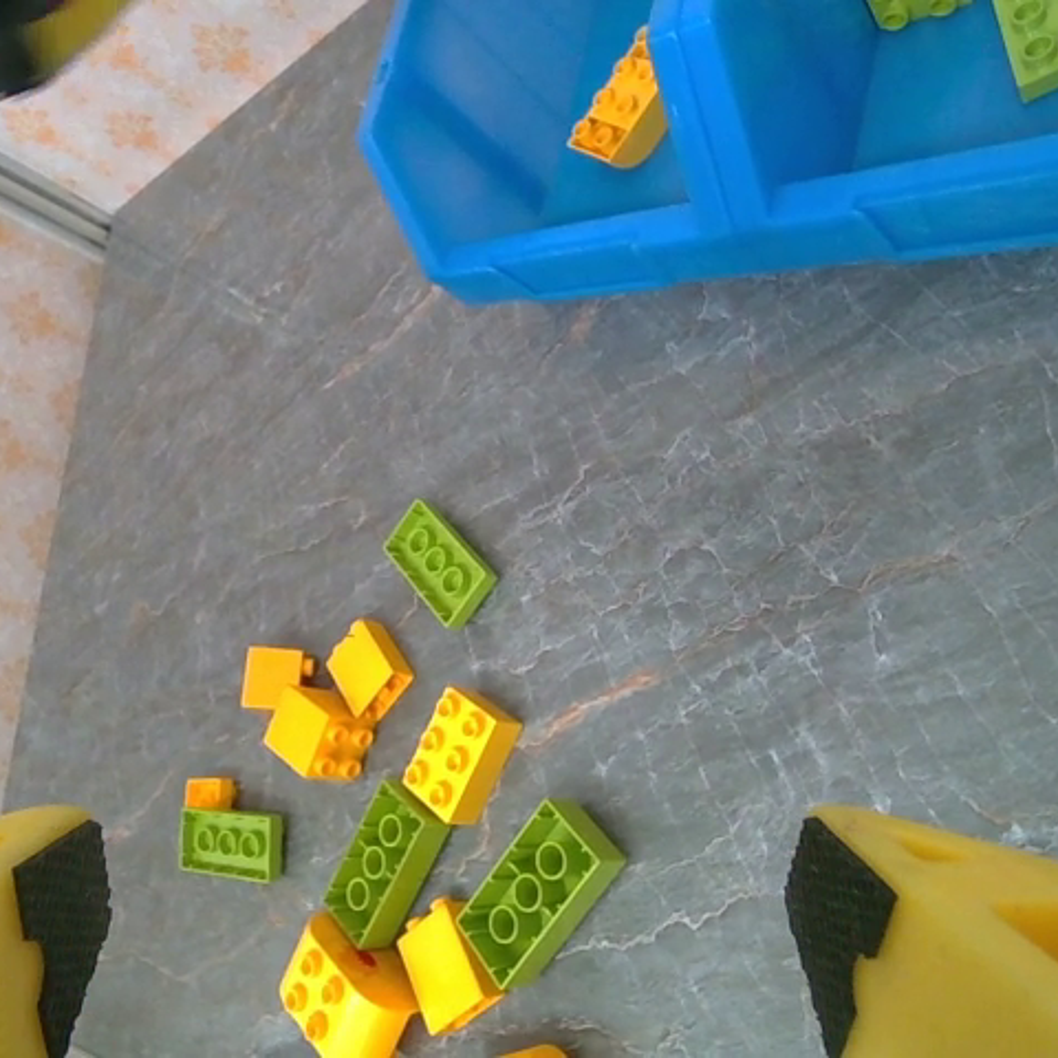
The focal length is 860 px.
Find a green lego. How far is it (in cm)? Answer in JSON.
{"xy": [558, 865], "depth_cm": 32.1}
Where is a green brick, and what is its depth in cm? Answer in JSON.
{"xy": [397, 843], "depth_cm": 36.3}
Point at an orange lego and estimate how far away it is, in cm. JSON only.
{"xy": [349, 997], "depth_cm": 33.7}
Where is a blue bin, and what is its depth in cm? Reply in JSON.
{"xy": [834, 142], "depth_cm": 31.8}
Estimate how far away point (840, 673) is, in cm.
28.3
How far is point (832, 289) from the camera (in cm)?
32.2
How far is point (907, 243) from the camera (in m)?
0.27
